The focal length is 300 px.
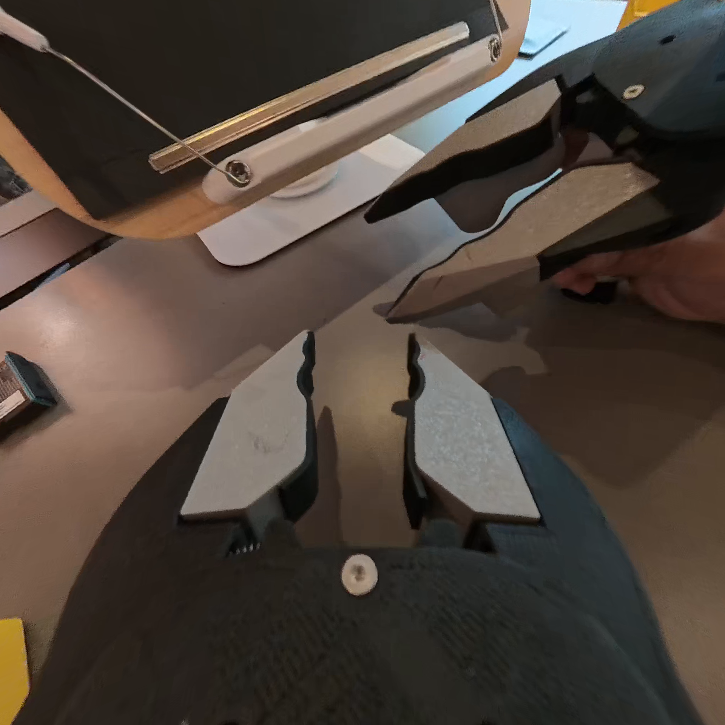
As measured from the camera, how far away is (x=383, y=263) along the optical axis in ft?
0.784

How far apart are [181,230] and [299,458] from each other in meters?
0.149

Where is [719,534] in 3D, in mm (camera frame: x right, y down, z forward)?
(158, 77, 135)

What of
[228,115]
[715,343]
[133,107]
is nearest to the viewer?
[133,107]

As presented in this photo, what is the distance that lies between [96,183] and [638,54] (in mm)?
225

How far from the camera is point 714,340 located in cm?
18.1

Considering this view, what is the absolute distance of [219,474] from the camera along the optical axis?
0.070 metres

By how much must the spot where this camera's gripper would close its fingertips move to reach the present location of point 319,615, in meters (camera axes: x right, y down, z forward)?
(-0.006, 0.052, -0.107)

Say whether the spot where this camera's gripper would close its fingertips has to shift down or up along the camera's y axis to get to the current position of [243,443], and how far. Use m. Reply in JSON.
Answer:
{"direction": "down", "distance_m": 0.035}

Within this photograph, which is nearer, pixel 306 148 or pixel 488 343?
pixel 306 148

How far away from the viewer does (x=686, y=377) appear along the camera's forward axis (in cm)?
17.1

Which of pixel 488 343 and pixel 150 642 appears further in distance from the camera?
pixel 488 343

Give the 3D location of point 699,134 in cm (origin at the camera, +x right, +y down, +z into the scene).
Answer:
(10.4, -7.1, 9.4)

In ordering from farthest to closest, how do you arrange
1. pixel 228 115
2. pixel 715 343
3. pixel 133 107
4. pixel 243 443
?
pixel 715 343 > pixel 228 115 > pixel 133 107 > pixel 243 443

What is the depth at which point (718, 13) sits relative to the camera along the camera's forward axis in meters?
0.104

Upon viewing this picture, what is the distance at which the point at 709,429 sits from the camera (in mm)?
157

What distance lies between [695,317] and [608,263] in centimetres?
7.6

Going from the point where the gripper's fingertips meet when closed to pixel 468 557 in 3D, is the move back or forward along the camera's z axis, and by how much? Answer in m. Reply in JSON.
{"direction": "back", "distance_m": 0.101}

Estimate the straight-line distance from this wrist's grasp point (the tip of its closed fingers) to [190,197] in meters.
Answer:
0.111

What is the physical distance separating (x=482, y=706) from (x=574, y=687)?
13mm

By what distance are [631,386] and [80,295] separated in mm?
400

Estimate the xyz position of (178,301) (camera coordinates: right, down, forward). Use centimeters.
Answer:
(-14.5, -4.8, 24.0)

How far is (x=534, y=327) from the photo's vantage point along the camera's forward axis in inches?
7.76

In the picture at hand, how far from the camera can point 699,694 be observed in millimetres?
112

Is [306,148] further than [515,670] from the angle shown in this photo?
Yes

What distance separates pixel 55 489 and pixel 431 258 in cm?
28.3

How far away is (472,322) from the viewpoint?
0.204m
